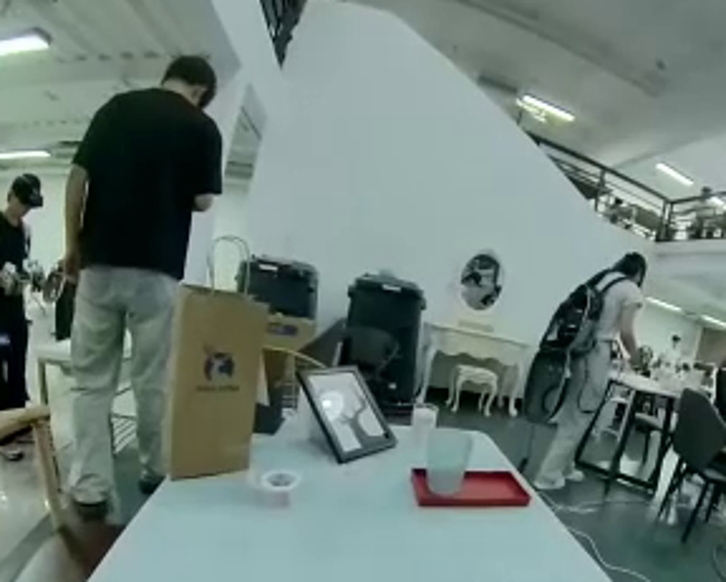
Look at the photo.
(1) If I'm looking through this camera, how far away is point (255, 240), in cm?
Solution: 341.9
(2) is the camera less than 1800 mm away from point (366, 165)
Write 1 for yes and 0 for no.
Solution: 0
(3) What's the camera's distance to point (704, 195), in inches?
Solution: 151.5
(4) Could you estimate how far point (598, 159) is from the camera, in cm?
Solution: 488.7
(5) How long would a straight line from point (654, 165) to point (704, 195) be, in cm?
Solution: 88.8
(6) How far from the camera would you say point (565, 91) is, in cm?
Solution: 476.0
